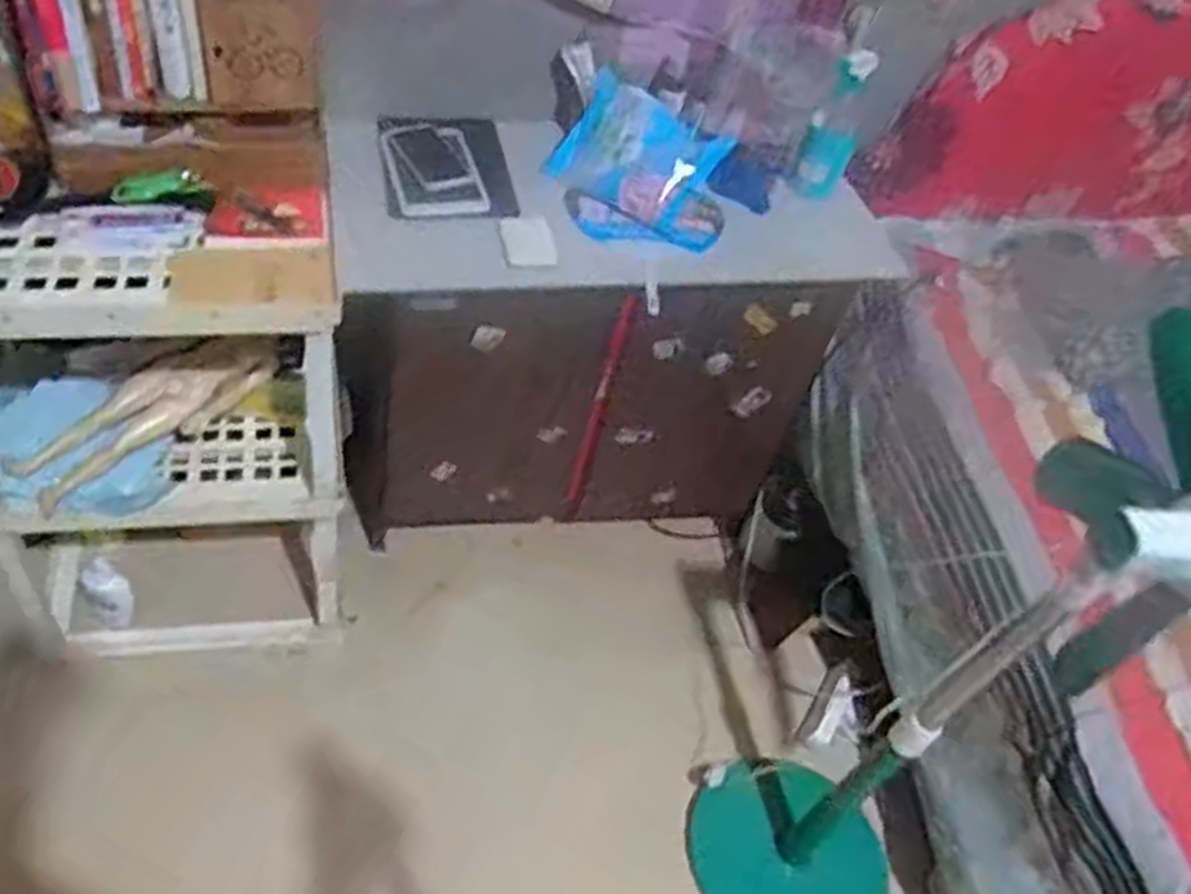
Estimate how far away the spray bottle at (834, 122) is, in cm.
141.7
